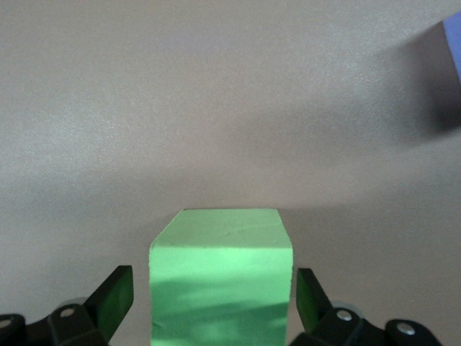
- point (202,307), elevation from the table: 6 centimeters.
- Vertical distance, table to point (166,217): 0 centimeters.
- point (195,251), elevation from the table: 6 centimeters.
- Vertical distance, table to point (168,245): 6 centimeters.
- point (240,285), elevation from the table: 6 centimeters.
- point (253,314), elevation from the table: 6 centimeters.
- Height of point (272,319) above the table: 6 centimeters.
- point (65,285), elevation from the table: 0 centimeters.
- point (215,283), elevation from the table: 6 centimeters.
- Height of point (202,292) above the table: 6 centimeters.
